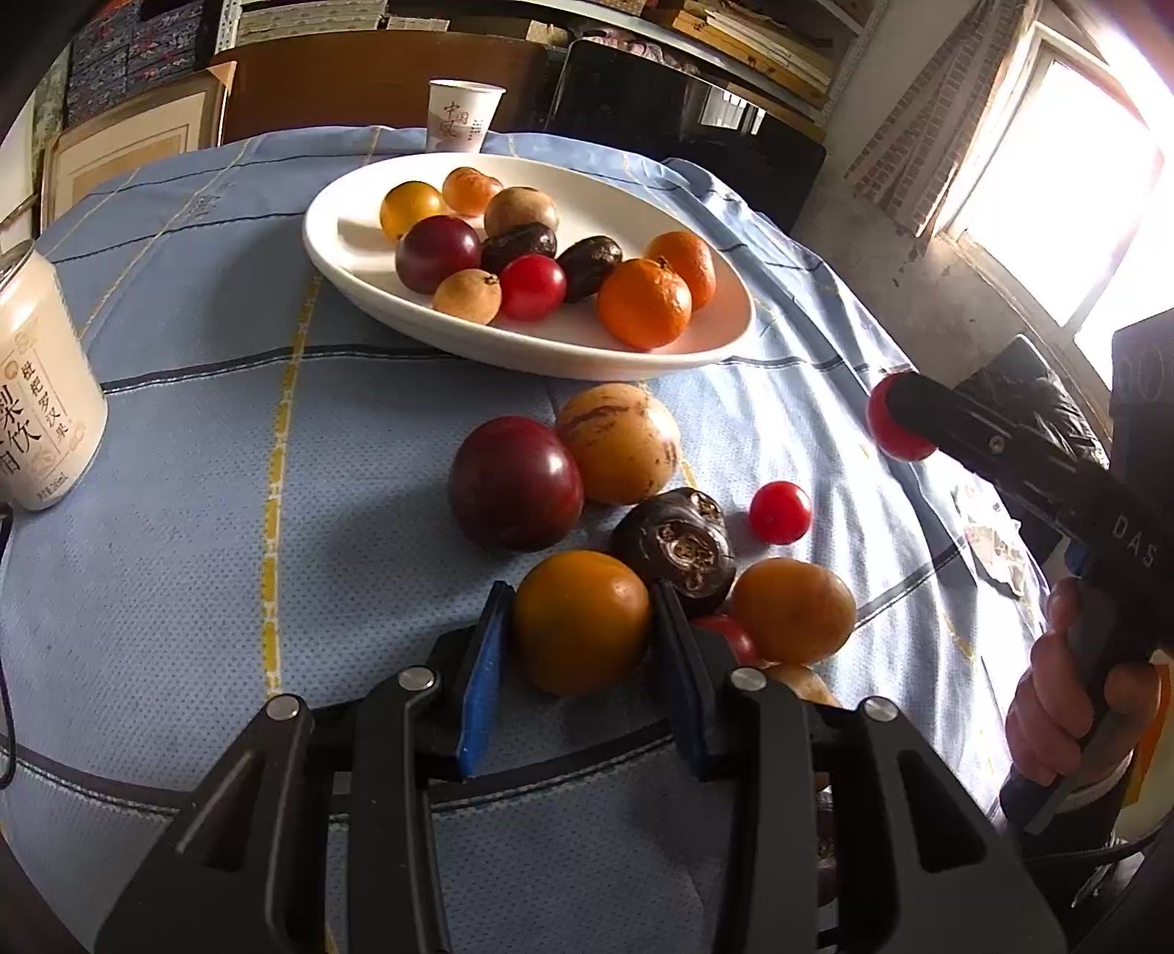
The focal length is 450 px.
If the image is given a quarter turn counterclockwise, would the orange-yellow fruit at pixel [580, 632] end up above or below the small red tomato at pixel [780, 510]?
below
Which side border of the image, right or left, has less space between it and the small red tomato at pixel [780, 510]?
right
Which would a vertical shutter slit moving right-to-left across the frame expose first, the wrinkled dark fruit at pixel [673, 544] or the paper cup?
the wrinkled dark fruit
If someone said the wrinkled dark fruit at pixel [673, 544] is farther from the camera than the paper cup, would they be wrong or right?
wrong
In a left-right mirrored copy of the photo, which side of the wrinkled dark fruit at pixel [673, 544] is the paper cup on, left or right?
right
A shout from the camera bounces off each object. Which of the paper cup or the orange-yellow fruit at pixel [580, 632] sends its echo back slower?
the paper cup
